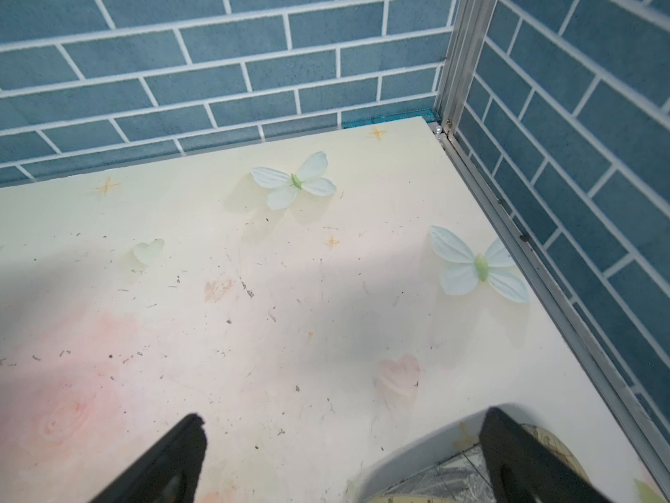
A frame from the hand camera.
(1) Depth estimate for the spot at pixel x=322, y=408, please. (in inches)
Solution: 9.0 in.
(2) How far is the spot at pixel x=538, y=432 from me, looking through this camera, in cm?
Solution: 19.2 cm.
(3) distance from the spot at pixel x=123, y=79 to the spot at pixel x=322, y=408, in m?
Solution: 0.428 m.
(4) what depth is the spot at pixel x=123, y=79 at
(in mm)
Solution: 362 mm.
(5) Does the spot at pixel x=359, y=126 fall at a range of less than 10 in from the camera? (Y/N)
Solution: N.
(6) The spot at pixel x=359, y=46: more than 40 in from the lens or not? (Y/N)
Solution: N.
